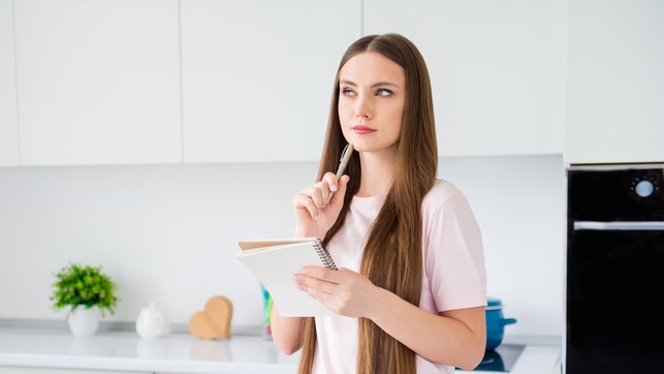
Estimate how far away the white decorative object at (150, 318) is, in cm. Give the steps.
Opposite edges: (152, 301), (152, 339)
Physical size ≈ 13.0 cm
Size in pixels = 339 − 301 = 38 px
Focal length ≈ 880 px
Distance = focal length × physical size / size in pixels = 880 × 13.0 / 38 = 301.1 cm
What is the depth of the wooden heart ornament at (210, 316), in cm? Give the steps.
Opposite edges: (215, 295), (215, 340)
Physical size ≈ 15.4 cm
Size in pixels = 340 − 295 = 45 px
Distance = focal length × physical size / size in pixels = 880 × 15.4 / 45 = 301.2 cm
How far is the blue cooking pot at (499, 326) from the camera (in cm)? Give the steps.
Opposite edges: (491, 298), (492, 351)
Physical size ≈ 16.1 cm
Size in pixels = √((492 − 491)² + (351 − 298)²) = 53 px
Distance = focal length × physical size / size in pixels = 880 × 16.1 / 53 = 267.3 cm
